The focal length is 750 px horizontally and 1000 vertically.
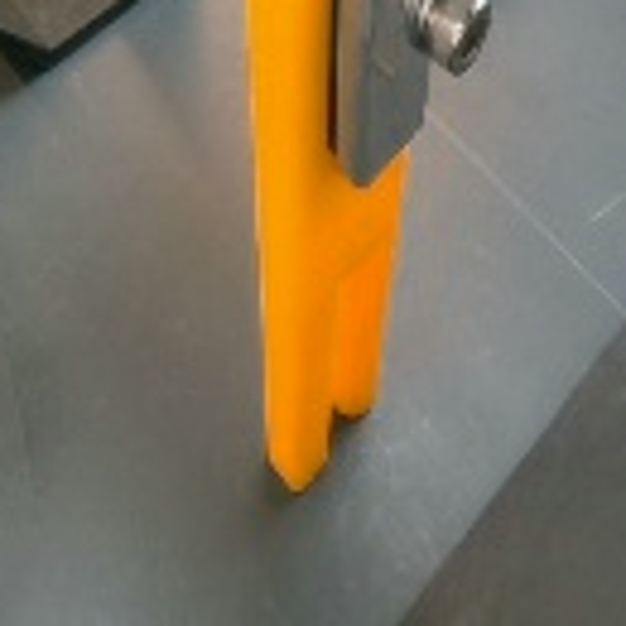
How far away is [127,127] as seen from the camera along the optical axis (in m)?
0.286

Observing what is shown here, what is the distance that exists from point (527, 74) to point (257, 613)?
0.195 metres

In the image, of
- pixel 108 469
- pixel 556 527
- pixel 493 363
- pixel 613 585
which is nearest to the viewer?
pixel 613 585

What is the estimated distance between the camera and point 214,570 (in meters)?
0.227

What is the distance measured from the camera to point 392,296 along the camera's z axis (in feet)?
0.872

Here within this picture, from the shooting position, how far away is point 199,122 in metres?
0.290

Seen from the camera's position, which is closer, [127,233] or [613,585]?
[613,585]

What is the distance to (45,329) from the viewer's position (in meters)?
0.253

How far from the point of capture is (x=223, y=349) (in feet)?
0.834

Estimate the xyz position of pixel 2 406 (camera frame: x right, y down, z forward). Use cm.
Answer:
(-10.0, 2.2, 24.1)

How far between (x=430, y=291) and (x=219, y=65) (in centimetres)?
11.1

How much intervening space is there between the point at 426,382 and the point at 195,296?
0.082 m

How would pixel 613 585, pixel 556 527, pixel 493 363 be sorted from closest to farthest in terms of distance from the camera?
pixel 613 585 → pixel 556 527 → pixel 493 363

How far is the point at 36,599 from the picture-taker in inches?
8.69

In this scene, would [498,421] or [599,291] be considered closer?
[498,421]

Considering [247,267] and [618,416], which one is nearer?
[618,416]

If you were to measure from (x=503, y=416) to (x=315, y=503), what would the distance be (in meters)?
0.066

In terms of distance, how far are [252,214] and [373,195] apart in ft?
0.325

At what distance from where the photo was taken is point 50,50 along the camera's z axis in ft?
0.952

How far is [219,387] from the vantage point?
24.9cm

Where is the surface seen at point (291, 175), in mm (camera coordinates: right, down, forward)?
(-5, -22, 157)

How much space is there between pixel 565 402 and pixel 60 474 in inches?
6.48

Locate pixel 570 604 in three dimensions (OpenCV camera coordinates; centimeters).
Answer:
(6.3, 5.3, 18.9)
